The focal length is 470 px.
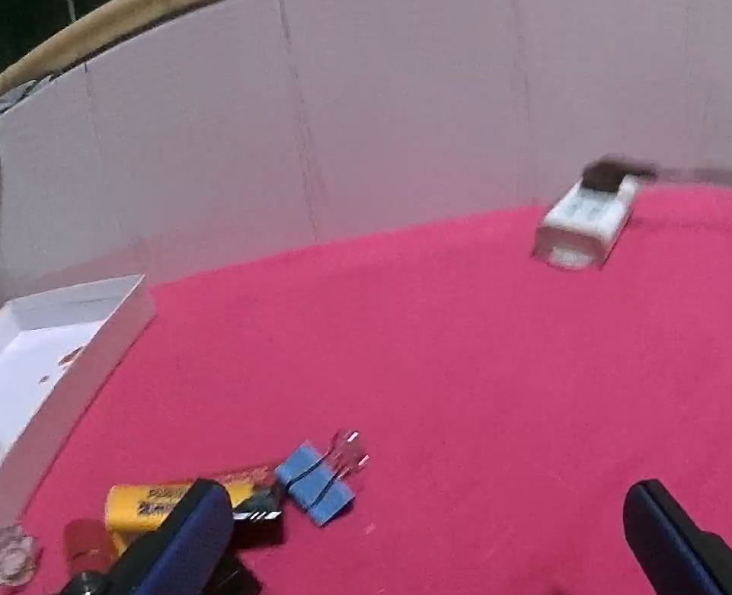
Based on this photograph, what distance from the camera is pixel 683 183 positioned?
0.399m

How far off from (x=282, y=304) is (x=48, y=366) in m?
0.251

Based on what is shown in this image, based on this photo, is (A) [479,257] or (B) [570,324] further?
(A) [479,257]

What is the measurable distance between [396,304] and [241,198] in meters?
0.197

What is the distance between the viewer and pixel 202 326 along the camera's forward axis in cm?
36.5

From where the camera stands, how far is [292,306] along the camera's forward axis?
1.169ft

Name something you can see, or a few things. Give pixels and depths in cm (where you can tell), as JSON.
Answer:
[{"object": "cable", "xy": [612, 176]}, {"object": "shallow white cardboard tray", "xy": [75, 295], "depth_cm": 42.2}, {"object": "tabletop", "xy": [509, 364], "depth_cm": 24.8}, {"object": "small clear glass dish", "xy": [11, 558]}]

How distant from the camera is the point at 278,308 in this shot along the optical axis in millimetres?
359

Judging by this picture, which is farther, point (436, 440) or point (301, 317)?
point (301, 317)

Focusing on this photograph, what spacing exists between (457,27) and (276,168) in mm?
202

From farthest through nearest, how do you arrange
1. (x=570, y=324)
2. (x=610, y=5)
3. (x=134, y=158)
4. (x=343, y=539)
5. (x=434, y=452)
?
(x=134, y=158)
(x=610, y=5)
(x=570, y=324)
(x=434, y=452)
(x=343, y=539)

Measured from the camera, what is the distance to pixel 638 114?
0.372m

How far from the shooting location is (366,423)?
0.236m

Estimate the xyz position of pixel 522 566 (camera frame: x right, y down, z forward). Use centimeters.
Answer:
(5.8, 10.2, 14.9)

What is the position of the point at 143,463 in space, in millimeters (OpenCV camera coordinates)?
(-137, 95, 247)

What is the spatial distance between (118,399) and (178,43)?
30.0 cm

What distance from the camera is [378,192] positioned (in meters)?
0.421

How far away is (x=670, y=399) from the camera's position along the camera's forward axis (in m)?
0.193
